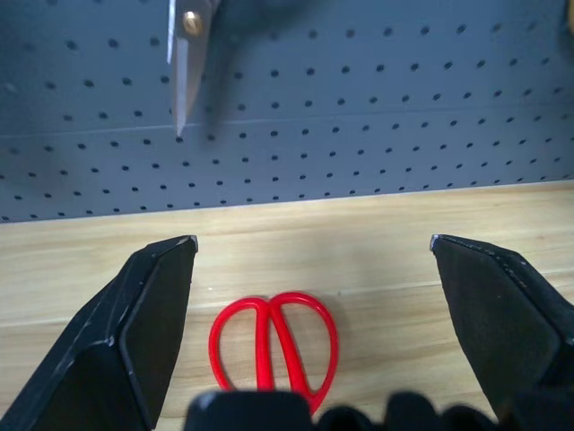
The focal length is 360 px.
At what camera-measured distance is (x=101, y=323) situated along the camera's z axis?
0.06m

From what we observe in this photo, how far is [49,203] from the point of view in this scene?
320 millimetres

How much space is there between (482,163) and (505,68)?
101mm

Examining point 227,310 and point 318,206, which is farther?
point 318,206

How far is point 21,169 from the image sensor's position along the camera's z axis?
28.8 cm

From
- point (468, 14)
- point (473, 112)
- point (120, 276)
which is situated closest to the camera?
point (120, 276)

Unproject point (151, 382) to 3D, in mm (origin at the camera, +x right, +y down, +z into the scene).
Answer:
(-27, 33, 70)

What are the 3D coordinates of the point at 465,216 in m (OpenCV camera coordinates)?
(0.175, 0.000, 0.343)

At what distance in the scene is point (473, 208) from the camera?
0.35 metres

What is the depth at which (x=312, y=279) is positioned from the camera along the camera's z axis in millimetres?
295

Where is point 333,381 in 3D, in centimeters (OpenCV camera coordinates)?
(3.2, 11.3, 24.1)

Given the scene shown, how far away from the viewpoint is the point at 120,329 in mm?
61

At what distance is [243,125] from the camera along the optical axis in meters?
0.28

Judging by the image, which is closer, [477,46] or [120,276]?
[120,276]

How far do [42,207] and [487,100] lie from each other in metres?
0.40

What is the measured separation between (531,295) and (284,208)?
11.26 inches

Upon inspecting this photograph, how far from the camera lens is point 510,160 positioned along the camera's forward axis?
13.31 inches

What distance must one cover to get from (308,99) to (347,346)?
0.602 feet

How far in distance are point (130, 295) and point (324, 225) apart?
10.81 inches

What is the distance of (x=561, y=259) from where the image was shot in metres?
0.31

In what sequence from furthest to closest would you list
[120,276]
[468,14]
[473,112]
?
[473,112], [468,14], [120,276]

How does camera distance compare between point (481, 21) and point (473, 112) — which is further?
point (473, 112)
